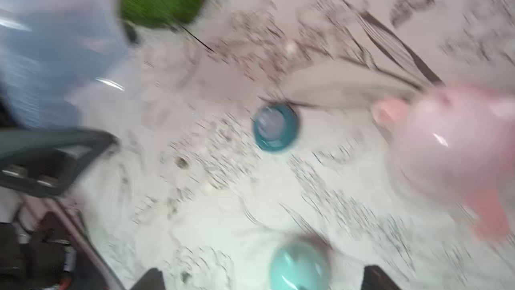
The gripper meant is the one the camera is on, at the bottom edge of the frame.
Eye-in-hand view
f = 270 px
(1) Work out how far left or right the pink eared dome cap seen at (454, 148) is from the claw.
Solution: right by 0.108 meters
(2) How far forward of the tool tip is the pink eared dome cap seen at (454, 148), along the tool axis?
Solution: around 0.071 meters
